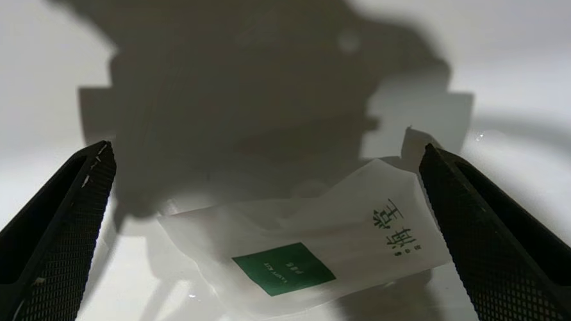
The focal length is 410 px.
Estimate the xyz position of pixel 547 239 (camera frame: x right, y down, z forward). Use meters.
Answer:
(0.051, 0.016, 0.088)

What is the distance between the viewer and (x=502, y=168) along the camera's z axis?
0.163 m

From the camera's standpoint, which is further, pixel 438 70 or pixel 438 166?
pixel 438 70

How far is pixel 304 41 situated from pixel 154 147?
6.4cm

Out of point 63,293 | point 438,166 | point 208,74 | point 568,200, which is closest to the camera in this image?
point 63,293

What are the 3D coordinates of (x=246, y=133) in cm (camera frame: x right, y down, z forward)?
(-1.4, -1.0, 15.0)

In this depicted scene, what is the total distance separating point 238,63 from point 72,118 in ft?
0.205

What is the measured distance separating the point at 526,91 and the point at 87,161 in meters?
0.143

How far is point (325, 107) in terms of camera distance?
14.9 cm

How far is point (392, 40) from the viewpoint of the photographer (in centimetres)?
14.3

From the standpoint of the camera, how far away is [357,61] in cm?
14.5

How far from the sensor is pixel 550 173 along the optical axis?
166 millimetres

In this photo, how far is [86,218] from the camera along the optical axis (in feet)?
0.312

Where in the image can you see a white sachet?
(316, 250)

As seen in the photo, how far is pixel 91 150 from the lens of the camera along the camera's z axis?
10.6cm

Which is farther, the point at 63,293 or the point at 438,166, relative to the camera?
the point at 438,166

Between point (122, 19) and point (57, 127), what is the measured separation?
0.046m

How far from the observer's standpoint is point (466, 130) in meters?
0.157
